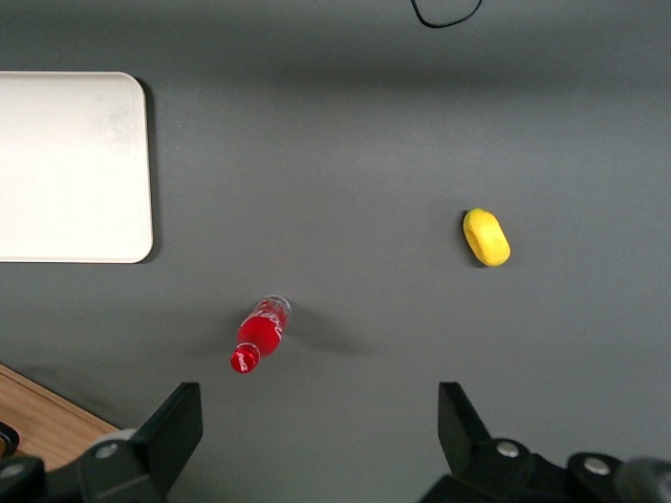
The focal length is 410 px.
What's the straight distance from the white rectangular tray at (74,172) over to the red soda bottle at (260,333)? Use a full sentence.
The segment joining the white rectangular tray at (74,172) and the red soda bottle at (260,333) has a length of 38.0 cm.
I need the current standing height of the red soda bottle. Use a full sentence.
In this pose, the height of the red soda bottle is 19.3 cm.
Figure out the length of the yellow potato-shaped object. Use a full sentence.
The estimate for the length of the yellow potato-shaped object is 8.8 cm.
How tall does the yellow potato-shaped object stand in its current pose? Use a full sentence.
In this pose, the height of the yellow potato-shaped object is 5.4 cm.
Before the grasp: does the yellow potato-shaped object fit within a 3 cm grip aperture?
No.
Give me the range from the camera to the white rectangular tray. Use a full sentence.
From where the picture was taken, the white rectangular tray is about 58.6 cm away.
